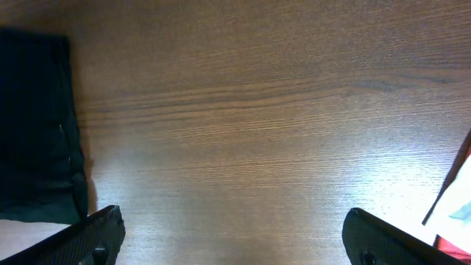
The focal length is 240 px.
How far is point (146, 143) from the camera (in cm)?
33.2
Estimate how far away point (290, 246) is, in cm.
32.2
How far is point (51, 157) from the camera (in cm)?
36.4
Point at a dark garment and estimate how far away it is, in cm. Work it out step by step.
Location: (43, 183)
Edges: (43, 34), (43, 221)
Size in the image = 221 − 34 = 187 px
Actual size ≈ 29.5 cm
Distance from the camera = focal length × actual size ÷ size in the image = 240 × 29.5 ÷ 187 = 37.9 cm
